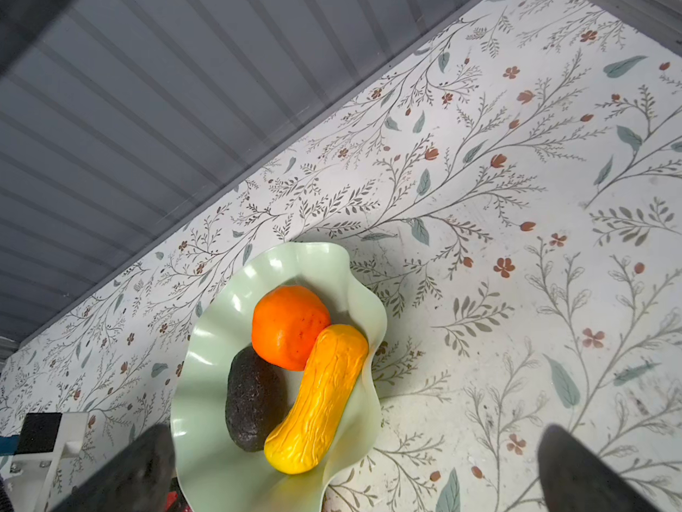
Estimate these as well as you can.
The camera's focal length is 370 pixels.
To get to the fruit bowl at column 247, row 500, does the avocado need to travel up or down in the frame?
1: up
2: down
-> 2
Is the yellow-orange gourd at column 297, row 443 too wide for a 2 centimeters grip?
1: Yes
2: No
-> 1
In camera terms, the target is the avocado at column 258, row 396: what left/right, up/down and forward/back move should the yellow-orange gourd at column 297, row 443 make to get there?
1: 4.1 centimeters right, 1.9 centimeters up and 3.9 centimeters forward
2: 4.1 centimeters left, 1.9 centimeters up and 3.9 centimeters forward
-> 2
